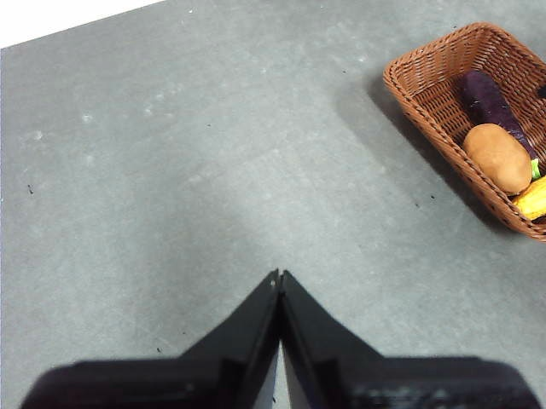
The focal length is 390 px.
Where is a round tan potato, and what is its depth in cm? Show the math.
Location: (499, 155)
Edge pixels: (472, 128), (528, 184)
Span in pixels = √((528 - 472)² + (184 - 128)²) = 79 px
True span ≈ 9.4 cm
Depth = focal length · true span / span in pixels = 390 · 9.4 / 79 = 46.4 cm
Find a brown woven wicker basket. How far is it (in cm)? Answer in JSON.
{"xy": [421, 78], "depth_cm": 55.3}
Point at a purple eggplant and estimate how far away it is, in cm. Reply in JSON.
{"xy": [484, 101], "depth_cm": 52.0}
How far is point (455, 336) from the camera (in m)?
0.405
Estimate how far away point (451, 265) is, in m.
0.443
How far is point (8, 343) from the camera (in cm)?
39.1
